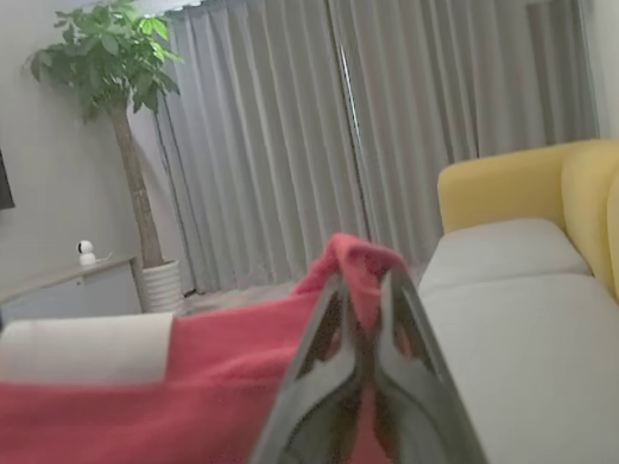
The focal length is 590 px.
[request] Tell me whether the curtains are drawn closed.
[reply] Yes, they're closed.
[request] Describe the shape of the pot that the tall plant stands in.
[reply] Roughly cylindrical
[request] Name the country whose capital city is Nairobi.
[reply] Kenya
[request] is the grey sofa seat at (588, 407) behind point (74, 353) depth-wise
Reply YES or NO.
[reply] YES.
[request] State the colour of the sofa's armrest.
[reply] The sofa's armrest is yellow.
